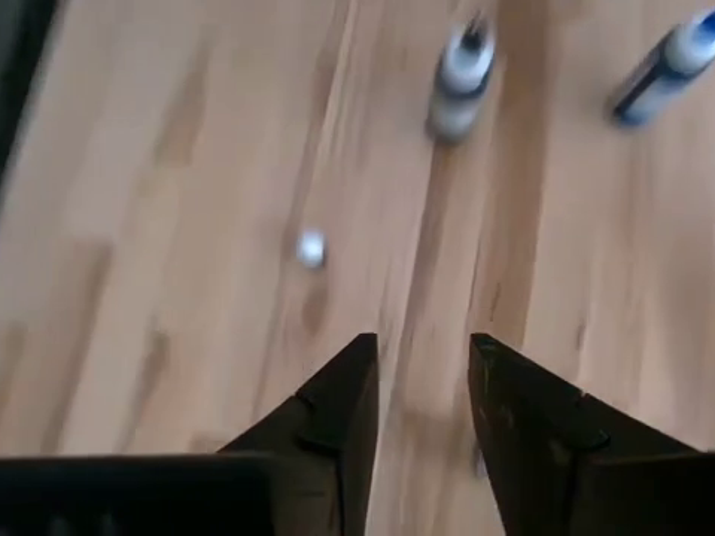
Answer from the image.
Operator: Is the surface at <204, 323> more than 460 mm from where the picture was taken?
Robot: no
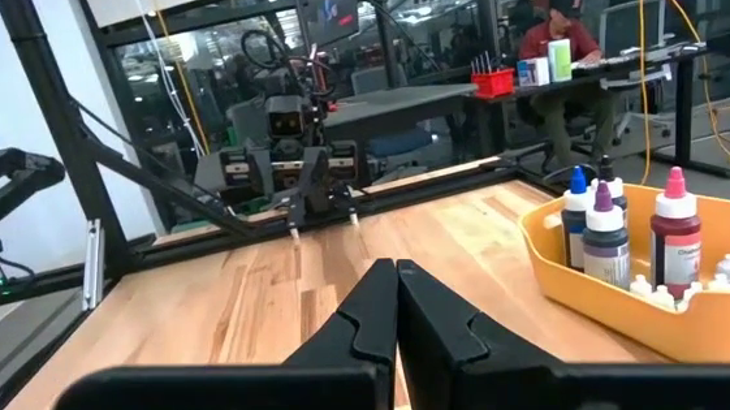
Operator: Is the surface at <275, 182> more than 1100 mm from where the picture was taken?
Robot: no
